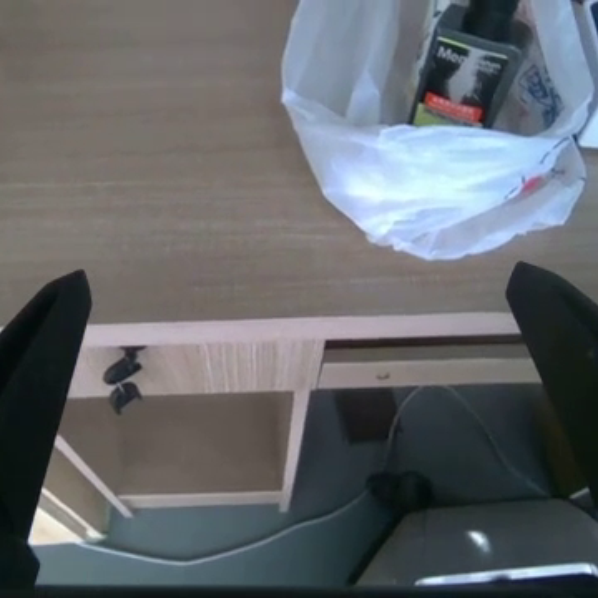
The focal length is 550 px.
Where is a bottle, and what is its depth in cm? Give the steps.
Location: (480, 42)
Edge pixels: (430, 50), (513, 79)
Span in the image = √((513 - 430)² + (79 - 50)²) = 88 px
Actual span ≈ 6.0 cm
Distance from the camera = focal length · actual span / span in the image = 550 · 6.0 / 88 = 37.5 cm
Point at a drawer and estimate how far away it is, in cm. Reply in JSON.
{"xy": [215, 367], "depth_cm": 44.8}
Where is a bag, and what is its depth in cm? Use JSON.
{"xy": [447, 190], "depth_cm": 34.5}
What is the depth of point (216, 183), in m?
0.43
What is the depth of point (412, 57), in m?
0.49
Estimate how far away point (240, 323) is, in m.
0.36
